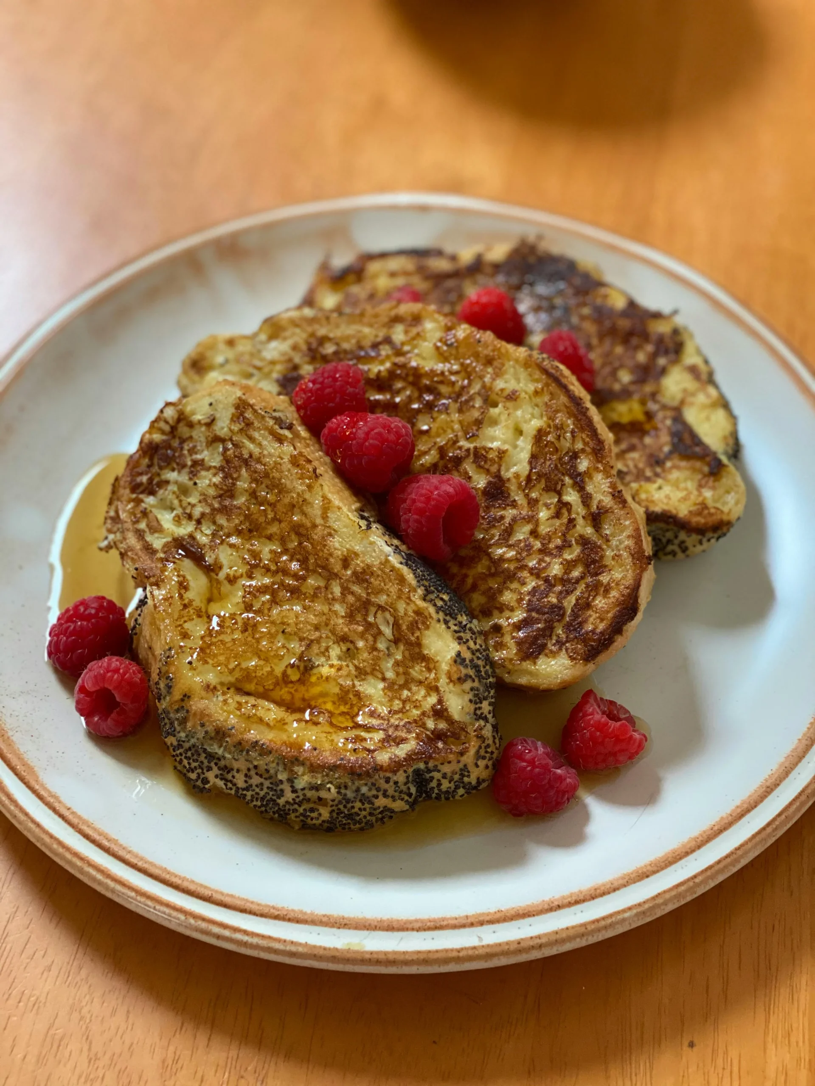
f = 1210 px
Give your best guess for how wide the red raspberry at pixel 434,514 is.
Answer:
2.1 cm
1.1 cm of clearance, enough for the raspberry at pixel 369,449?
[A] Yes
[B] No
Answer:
[B] No
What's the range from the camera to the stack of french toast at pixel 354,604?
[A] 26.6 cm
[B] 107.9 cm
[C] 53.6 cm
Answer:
[A] 26.6 cm
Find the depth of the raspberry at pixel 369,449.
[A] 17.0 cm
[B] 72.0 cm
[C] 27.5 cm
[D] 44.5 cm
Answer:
[C] 27.5 cm
